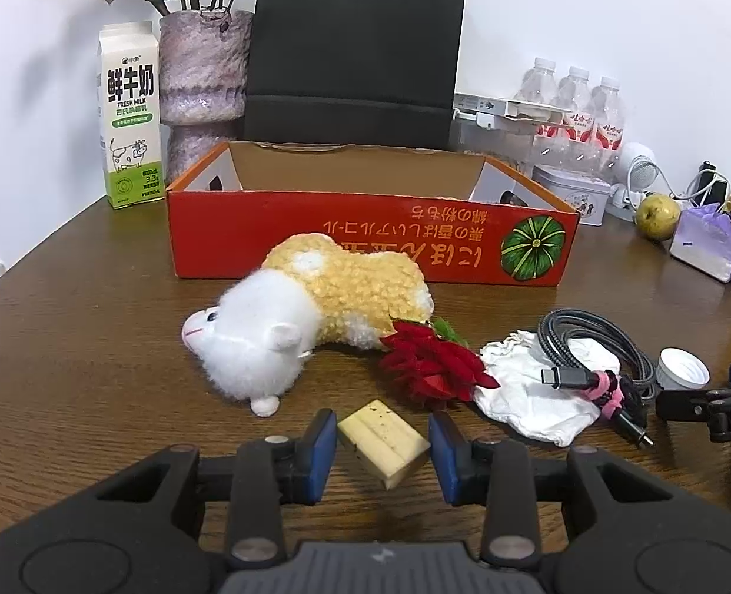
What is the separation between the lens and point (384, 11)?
445 millimetres

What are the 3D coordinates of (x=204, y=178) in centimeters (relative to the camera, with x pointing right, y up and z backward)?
(-14.8, 10.9, -37.4)

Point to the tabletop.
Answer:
(63, 368)

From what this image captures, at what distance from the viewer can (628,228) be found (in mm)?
580

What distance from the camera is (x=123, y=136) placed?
441mm

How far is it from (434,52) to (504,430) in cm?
44.3

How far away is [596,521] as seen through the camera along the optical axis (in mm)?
61

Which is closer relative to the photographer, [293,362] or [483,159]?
[293,362]

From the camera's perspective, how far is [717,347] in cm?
29.5

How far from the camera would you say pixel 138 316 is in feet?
0.911

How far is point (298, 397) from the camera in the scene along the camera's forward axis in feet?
0.730

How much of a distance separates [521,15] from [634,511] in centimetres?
69.3

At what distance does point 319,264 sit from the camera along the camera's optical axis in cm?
23.9

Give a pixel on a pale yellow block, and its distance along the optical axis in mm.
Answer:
(384, 443), 149 mm

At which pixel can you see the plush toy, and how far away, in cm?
(305,309), 21.9 cm

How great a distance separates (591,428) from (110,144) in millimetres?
544

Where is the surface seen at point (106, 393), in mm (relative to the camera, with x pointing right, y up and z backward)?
(-143, -52, -208)

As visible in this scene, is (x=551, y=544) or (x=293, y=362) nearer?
(x=551, y=544)

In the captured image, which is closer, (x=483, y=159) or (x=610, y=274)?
(x=610, y=274)

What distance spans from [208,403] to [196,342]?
0.034 m
